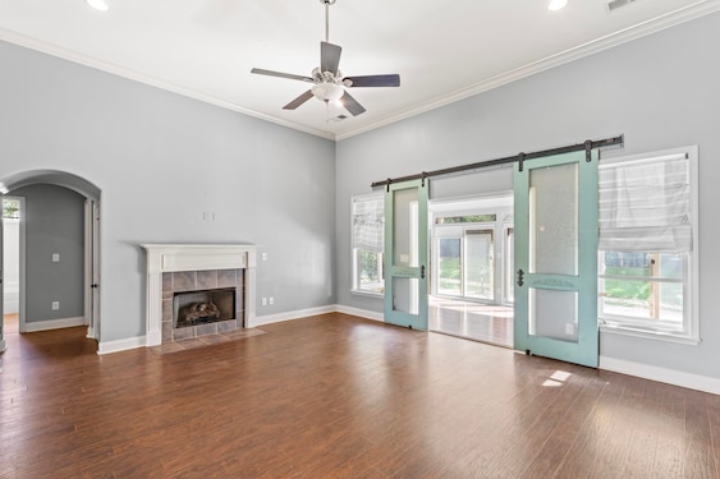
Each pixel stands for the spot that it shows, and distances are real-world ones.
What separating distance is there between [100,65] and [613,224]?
6759 mm

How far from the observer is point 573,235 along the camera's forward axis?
413 cm

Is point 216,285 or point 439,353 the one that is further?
point 216,285

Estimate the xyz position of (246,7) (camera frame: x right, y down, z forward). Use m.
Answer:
(-1.15, -2.37, 3.51)

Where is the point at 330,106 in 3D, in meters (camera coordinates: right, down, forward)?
(-0.50, -2.33, 5.99)

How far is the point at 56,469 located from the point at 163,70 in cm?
472

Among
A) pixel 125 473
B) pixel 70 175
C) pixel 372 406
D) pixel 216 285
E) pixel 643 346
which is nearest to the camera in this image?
pixel 125 473

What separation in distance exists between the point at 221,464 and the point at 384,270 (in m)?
4.43

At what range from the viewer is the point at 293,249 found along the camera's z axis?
22.3ft

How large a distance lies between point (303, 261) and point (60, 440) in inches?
182

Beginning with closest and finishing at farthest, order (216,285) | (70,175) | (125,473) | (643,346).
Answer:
(125,473) < (643,346) < (70,175) < (216,285)

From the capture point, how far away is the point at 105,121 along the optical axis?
4746 millimetres

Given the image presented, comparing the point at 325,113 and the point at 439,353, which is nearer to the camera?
the point at 439,353

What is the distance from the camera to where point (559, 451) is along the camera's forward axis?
2348mm

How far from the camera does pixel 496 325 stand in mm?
6196

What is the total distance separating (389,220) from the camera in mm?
6342

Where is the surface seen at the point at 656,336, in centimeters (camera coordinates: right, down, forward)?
(315, 103, 352)

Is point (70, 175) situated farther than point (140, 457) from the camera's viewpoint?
Yes

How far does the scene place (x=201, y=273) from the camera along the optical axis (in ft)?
18.1

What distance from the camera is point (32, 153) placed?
4.24m

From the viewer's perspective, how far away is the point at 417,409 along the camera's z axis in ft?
9.83

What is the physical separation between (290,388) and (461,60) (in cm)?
446

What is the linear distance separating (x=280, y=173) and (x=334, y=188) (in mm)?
1305
